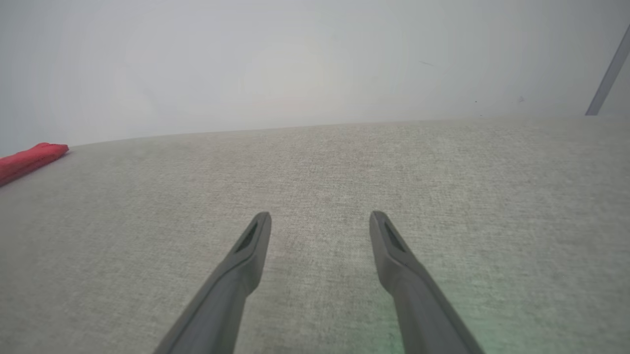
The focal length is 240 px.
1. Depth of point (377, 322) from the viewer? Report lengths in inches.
I'd say 4.1 inches.
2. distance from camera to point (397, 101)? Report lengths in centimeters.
Its depth is about 37.3 centimeters.
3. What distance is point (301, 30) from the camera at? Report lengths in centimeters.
33.7 centimeters or so.
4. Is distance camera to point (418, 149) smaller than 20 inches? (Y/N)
Y.
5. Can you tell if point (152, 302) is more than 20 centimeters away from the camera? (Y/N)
N.
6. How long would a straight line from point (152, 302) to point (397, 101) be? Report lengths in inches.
Looks like 14.8 inches.
